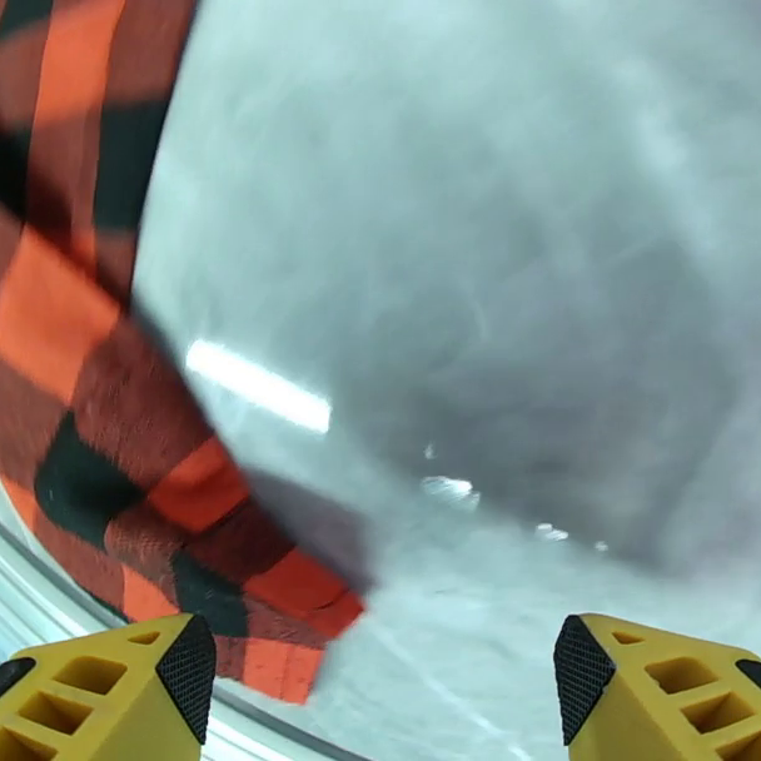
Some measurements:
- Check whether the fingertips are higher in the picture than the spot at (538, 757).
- yes
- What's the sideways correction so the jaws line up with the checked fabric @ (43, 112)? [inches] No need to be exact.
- 4 inches to the left
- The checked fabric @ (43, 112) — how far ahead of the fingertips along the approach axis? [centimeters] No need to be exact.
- ~8 centimeters
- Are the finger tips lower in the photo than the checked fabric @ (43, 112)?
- yes
